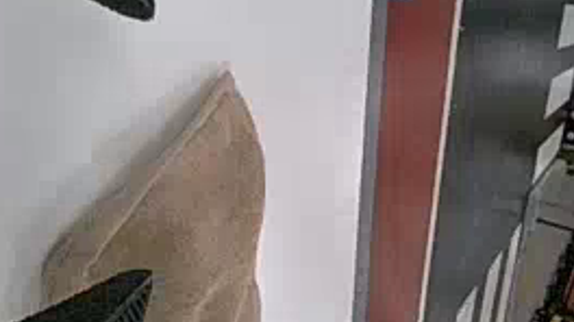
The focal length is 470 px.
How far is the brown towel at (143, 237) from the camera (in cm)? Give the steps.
Real size ≈ 13.1 cm
Endpoints: (65, 235), (256, 242)
Size in the image = √((256 − 65)² + (242 − 235)²) = 191 px
Distance from the camera = focal length × real size / size in the image = 470 × 13.1 / 191 = 32.2 cm
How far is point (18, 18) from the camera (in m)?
0.234
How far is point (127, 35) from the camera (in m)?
0.284
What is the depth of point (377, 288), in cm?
271.7
